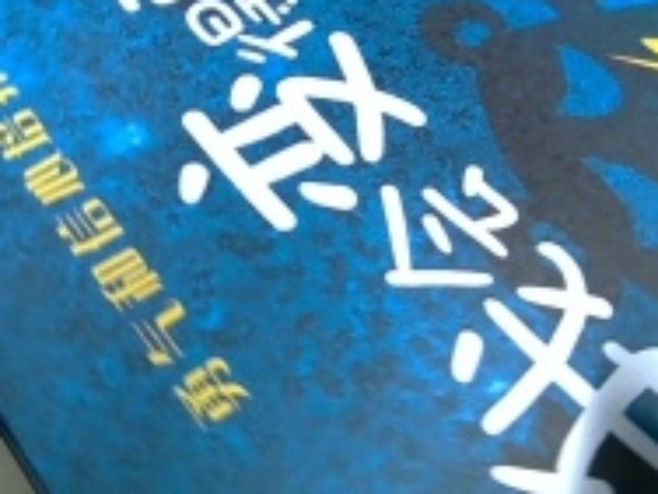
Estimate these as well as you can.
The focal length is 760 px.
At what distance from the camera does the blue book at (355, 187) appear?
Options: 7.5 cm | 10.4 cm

10.4 cm

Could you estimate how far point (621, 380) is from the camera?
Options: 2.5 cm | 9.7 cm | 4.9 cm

9.7 cm

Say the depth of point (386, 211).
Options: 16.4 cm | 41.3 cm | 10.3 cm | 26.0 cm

10.3 cm

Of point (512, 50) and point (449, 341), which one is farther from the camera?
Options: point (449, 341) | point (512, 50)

point (512, 50)

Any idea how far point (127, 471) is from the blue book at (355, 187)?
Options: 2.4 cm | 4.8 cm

4.8 cm

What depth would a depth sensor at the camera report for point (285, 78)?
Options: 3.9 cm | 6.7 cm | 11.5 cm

11.5 cm

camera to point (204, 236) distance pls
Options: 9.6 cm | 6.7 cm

9.6 cm

